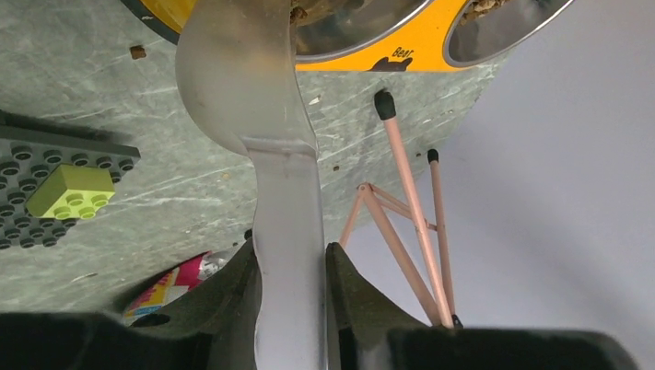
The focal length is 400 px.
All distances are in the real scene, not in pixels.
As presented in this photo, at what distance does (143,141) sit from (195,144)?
4.7 centimetres

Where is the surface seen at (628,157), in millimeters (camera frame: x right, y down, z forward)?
(312, -28, 420)

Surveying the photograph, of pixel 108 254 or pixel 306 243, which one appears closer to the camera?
pixel 306 243

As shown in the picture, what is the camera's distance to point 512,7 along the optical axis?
0.324 meters

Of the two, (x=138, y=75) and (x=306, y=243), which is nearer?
(x=306, y=243)

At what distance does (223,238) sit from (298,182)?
0.505m

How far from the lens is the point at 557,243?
582 millimetres

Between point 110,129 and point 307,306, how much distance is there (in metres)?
0.213

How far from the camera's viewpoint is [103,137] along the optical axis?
0.268 meters

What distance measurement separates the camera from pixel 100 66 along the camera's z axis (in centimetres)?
21.6

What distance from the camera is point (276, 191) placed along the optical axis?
0.133 m

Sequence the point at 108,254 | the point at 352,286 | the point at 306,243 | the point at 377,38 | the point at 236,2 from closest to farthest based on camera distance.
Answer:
the point at 352,286 < the point at 306,243 < the point at 236,2 < the point at 377,38 < the point at 108,254

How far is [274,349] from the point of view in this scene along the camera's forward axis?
0.383 ft

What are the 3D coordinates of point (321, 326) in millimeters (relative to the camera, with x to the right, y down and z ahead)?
(-2, 44, 121)

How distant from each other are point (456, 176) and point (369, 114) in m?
0.358

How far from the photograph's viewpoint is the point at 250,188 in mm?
476

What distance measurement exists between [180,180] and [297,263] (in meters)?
0.283

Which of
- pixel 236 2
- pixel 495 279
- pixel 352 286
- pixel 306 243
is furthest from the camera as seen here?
pixel 495 279

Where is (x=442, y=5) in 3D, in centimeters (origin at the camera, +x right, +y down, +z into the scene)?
(6.7, -10.5, 23.9)

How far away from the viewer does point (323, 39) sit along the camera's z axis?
0.731ft

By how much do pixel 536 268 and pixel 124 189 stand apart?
0.622m

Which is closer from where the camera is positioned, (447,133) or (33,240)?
(33,240)

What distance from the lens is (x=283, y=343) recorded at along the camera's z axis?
0.385 ft
